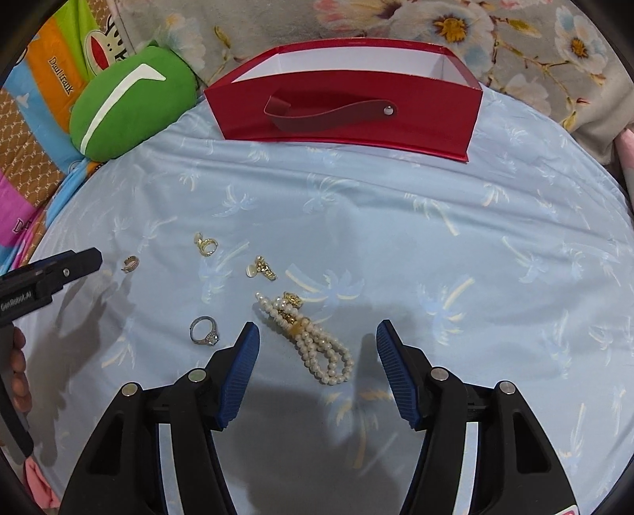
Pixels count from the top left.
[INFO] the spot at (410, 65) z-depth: 30.6 centimetres.
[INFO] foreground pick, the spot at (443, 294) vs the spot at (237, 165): The spot at (443, 294).
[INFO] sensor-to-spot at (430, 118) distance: 19.9 centimetres.
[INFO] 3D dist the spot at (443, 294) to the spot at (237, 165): 23.6 centimetres.
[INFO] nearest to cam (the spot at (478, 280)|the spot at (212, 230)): The spot at (478, 280).
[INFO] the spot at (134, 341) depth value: 14.0 centimetres.
